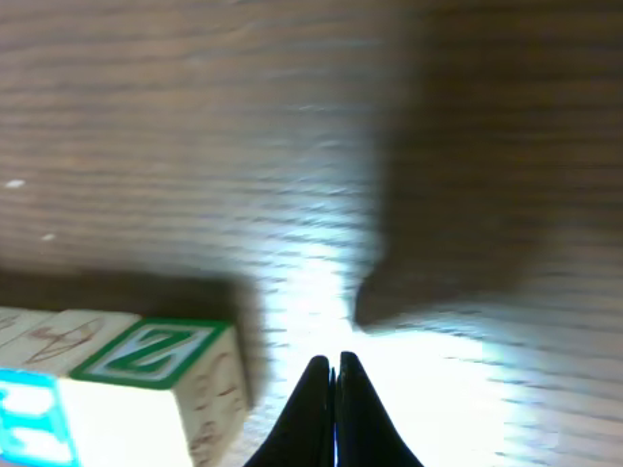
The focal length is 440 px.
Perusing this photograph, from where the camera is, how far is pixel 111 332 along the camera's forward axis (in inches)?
4.77

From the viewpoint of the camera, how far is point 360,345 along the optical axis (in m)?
0.109

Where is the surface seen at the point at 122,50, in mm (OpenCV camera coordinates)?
(-45, -43, 105)

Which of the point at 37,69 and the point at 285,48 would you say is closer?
the point at 285,48

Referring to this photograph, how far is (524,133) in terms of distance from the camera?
83 millimetres

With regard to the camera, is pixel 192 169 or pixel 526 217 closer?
pixel 526 217

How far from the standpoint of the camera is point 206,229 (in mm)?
113

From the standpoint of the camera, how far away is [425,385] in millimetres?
107

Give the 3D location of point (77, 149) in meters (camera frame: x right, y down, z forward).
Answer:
(-0.062, -0.022, 0.118)

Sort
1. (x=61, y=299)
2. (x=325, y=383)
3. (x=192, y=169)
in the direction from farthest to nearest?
(x=61, y=299), (x=192, y=169), (x=325, y=383)

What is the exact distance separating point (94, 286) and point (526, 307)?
0.117 m

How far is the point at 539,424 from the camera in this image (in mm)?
100

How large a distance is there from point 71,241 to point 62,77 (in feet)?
0.150

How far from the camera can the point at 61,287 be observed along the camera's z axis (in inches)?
5.38

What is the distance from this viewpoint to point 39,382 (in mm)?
105

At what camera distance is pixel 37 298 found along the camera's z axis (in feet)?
0.465

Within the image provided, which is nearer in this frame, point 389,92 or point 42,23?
point 389,92

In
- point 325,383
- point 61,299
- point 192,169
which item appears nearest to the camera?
point 325,383

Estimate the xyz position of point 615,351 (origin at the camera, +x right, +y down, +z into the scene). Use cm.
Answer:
(6.4, 2.5, 9.0)

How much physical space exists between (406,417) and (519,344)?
0.114 ft

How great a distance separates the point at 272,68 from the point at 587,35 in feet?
0.198

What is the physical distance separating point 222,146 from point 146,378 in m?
0.055
